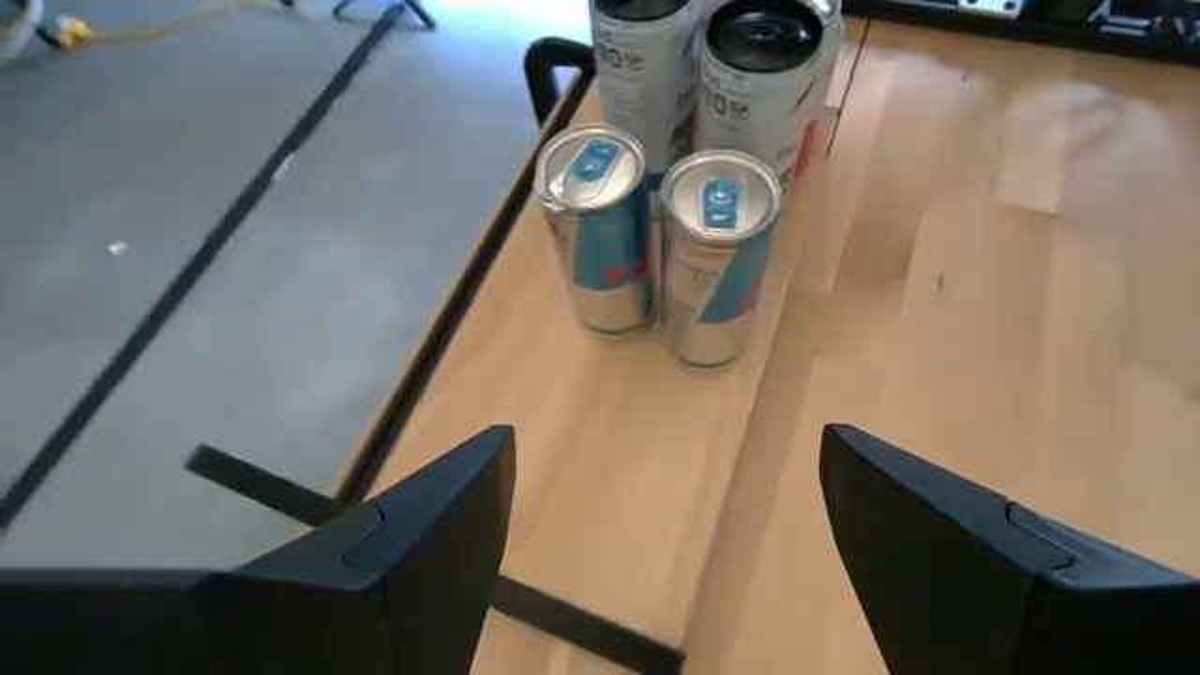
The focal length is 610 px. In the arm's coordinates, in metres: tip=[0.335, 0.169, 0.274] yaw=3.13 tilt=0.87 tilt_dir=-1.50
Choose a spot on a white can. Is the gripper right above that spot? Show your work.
White can: at (647, 29)
Going straight down, the gripper lands at: (671, 605)
Offset right in the picture ≈ 0.003 m
Offset up in the picture ≈ 0.247 m
Picture right, in the arm's axes = (cos(yaw), sin(yaw)) = (cos(3.13), sin(3.13)) = (-1.000, 0.012)
Picture up, in the arm's axes = (-sin(yaw), cos(yaw)) = (-0.012, -1.000)
Move = offset right · picture right + offset up · picture up = 0.003 · (-1.000, 0.012) + 0.247 · (-0.012, -1.000) = (-0.006, -0.247) m
New position = tip + move = (0.335, 0.169) + (-0.006, -0.247) = (0.329, -0.078) m
Length of the move = √((-0.006)² + (-0.247)²) = 0.247 m
Lined up (within 0.02 m)? 0.247 ≥ 0.02, so no
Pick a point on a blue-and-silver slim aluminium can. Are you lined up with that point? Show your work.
Blue-and-silver slim aluminium can: at (589, 177)
Going straight down, the gripper lands at: (671, 605)
Offset right in the picture ≈ -0.028 m
Offset up in the picture ≈ 0.170 m
Picture right, in the arm's axes = (cos(yaw), sin(yaw)) = (cos(3.13), sin(3.13)) = (-1.000, 0.012)
Picture up, in the arm's axes = (-sin(yaw), cos(yaw)) = (-0.012, -1.000)
Move = offset right · picture right + offset up · picture up = -0.028 · (-1.000, 0.012) + 0.170 · (-0.012, -1.000) = (0.026, -0.170) m
New position = tip + move = (0.335, 0.169) + (0.026, -0.170) = (0.361, -0.001) m
Length of the move = √(0.026² + (-0.170)²) = 0.172 m
Lined up (within 0.02 m)? 0.172 ≥ 0.02, so no
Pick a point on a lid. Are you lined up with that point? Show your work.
Lid: at (722, 194)
Going straight down, the gripper lands at: (671, 605)
Offset right in the picture ≈ 0.032 m
Offset up in the picture ≈ 0.153 m
Picture right, in the arm's axes = (cos(yaw), sin(yaw)) = (cos(3.13), sin(3.13)) = (-1.000, 0.012)
Picture up, in the arm's axes = (-sin(yaw), cos(yaw)) = (-0.012, -1.000)
Move = offset right · picture right + offset up · picture up = 0.032 · (-1.000, 0.012) + 0.153 · (-0.012, -1.000) = (-0.034, -0.153) m
New position = tip + move = (0.335, 0.169) + (-0.034, -0.153) = (0.301, 0.016) m
Length of the move = √((-0.034)² + (-0.153)²) = 0.157 m
Lined up (within 0.02 m)? 0.157 ≥ 0.02, so no
